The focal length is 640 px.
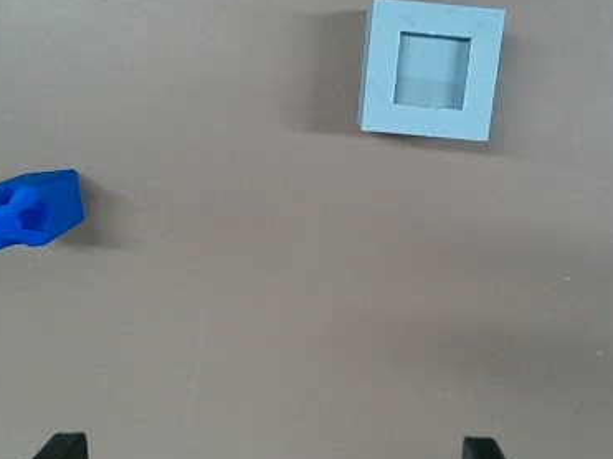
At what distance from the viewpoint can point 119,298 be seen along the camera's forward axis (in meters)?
0.57

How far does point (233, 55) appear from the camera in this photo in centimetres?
51.2

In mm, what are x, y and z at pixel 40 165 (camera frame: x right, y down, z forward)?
(-223, -53, 538)

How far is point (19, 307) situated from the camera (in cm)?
57.0

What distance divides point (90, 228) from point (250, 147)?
0.15 m

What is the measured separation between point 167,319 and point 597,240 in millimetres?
383

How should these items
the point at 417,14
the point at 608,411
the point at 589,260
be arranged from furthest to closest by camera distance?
the point at 608,411 → the point at 589,260 → the point at 417,14

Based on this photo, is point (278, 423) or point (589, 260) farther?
point (278, 423)

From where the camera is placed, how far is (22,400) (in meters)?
0.59

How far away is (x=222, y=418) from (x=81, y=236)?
20.8 cm

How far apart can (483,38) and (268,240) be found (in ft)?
0.79

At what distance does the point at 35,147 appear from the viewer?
1.752ft

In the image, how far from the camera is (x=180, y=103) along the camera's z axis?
52.2 cm

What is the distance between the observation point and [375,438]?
597 millimetres

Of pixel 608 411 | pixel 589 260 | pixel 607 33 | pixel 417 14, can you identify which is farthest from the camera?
pixel 608 411

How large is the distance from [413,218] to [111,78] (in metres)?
0.28

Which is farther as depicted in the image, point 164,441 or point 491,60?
point 164,441

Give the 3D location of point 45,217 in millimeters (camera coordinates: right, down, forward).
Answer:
(-196, -9, 483)

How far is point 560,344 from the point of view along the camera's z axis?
571mm

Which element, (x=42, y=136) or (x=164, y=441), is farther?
(x=164, y=441)

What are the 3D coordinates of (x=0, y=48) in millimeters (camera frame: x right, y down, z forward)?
(-246, -146, 514)

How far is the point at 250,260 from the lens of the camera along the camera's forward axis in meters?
0.56

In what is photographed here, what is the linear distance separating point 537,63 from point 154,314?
390 mm
